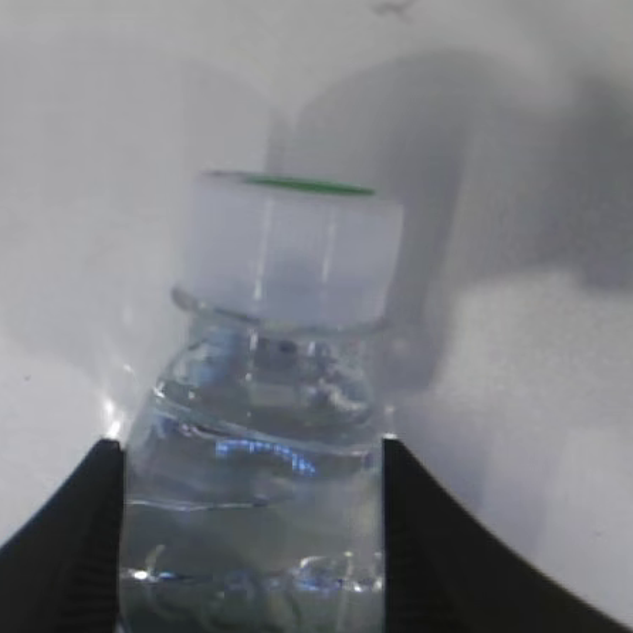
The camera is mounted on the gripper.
Q1. How far does the camera sit from the white cap? Tell me briefly.
A1. Along the camera's viewing axis, the white cap is 13.2 cm out.

Q2. What's the grasp width for the white cap? Tell me briefly.
A2. A gripper closing on the white cap needs an opening of about 4.0 cm.

